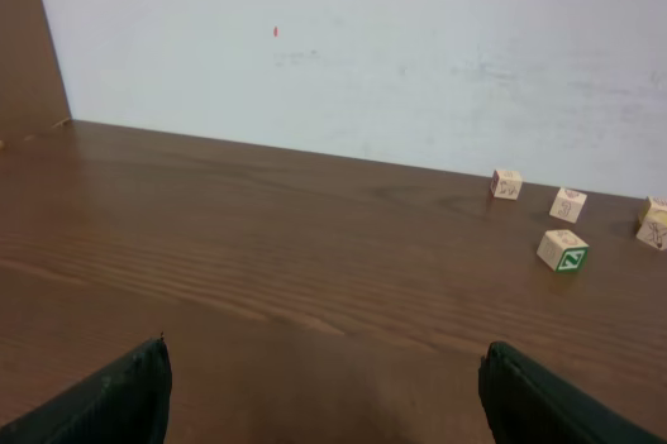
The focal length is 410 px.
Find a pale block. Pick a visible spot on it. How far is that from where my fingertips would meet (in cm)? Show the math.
Where the fingertips would meet: at (324, 362), depth ≈ 9.5 cm
Pale block: at (570, 199), depth ≈ 48.4 cm
Forward = object depth - fingertip depth = 48.4 - 9.5 = 38.9 cm
Right of the fingertips ≈ 28.8 cm
Down from the fingertips ≈ -5.5 cm
Total distance = sqrt(forward^2 + right^2 + down^2) = sqrt(38.9^2 + 28.8^2 + (-5.5)^2) = 48.7 cm
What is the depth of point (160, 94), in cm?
63.7
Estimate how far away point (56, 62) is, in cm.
63.7
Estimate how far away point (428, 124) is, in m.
0.571
